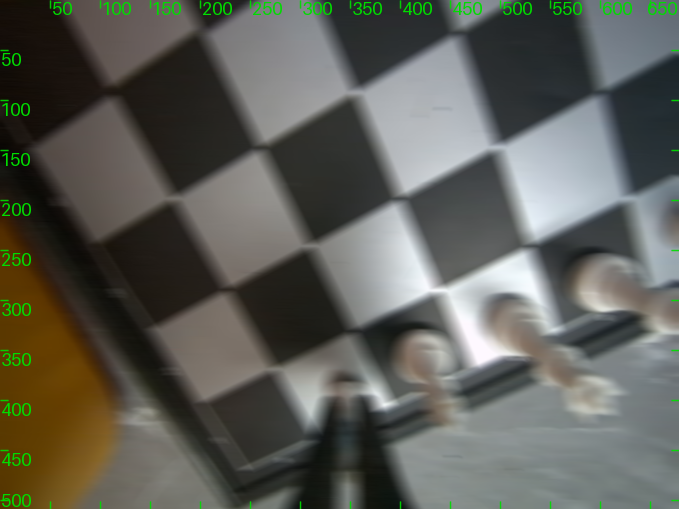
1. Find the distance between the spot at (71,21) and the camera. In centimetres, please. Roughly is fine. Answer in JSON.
{"estimate_cm": 9}
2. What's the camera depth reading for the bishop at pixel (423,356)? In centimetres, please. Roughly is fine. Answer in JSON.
{"estimate_cm": 10}
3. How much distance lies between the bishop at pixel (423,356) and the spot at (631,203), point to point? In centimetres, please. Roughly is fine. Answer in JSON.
{"estimate_cm": 9}
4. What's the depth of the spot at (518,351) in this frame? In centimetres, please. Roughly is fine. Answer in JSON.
{"estimate_cm": 10}
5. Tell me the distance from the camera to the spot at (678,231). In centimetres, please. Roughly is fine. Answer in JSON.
{"estimate_cm": 9}
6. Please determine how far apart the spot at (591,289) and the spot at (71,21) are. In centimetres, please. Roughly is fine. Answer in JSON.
{"estimate_cm": 19}
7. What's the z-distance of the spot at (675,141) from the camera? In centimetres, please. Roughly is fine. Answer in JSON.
{"estimate_cm": 9}
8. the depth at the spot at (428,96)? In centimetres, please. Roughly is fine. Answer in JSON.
{"estimate_cm": 9}
